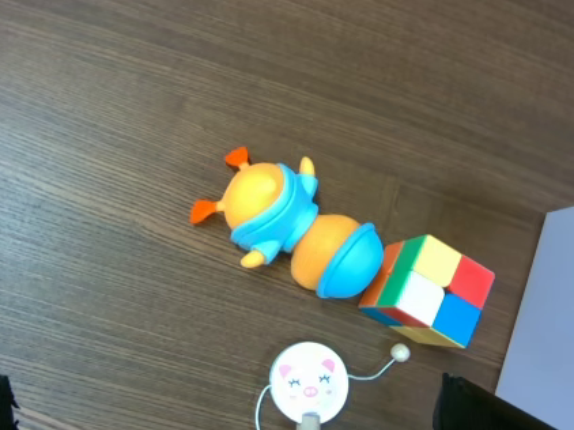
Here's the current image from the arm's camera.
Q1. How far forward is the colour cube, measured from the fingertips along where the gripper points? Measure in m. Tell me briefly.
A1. 0.144 m along the approach axis.

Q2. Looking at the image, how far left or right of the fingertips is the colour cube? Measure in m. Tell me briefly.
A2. About 0.115 m right.

